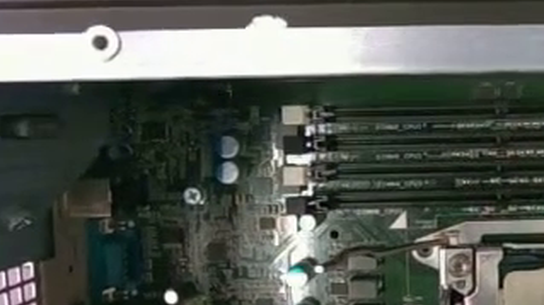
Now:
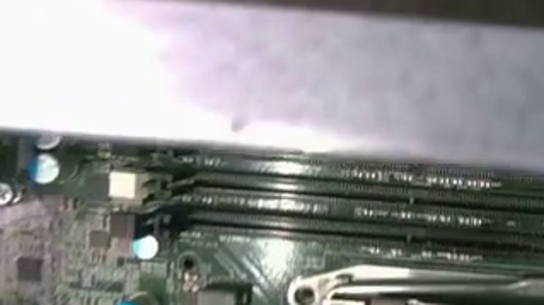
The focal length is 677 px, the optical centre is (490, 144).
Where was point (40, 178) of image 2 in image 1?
[225, 179]
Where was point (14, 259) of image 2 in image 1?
[204, 245]
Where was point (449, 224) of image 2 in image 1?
[526, 183]
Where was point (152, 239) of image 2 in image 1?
[310, 217]
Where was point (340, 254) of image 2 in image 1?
[447, 215]
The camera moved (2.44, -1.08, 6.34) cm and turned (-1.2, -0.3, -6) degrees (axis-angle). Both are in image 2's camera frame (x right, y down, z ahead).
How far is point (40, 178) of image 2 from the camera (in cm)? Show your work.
Same point in image 1: (225, 179)
Lens distortion: too large to triangulate
Depth by eye ≈ 17.4 cm
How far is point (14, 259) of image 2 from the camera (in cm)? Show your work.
Same point in image 1: (204, 245)
Lens distortion: too large to triangulate
Depth by eye ≈ 18.3 cm
